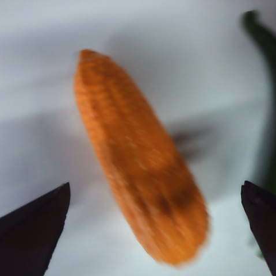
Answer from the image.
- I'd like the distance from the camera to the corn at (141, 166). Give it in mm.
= 131
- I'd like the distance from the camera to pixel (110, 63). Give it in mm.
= 150
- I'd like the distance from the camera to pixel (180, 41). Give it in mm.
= 196
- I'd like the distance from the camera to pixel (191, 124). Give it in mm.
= 194
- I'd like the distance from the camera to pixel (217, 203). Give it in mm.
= 194
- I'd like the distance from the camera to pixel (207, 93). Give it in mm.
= 196
